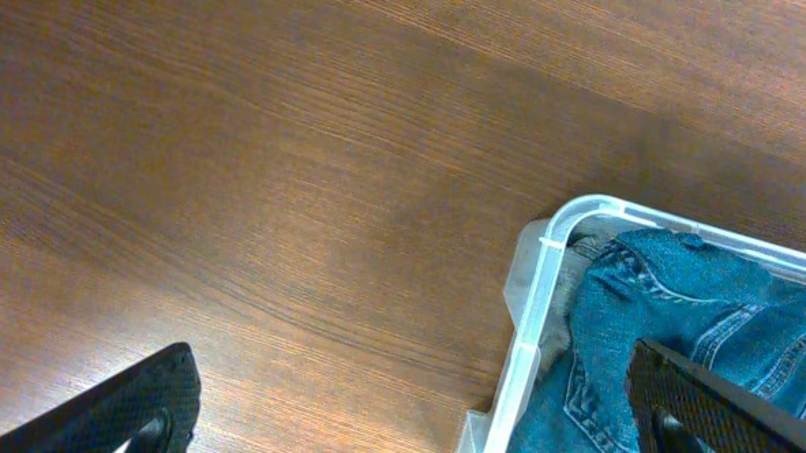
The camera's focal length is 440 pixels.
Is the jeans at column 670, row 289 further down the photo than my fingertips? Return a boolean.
false
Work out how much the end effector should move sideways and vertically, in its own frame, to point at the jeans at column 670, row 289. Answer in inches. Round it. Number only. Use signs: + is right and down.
(+5, +3)
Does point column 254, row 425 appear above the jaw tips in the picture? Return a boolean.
false
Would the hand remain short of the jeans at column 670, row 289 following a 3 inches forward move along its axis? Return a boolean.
true
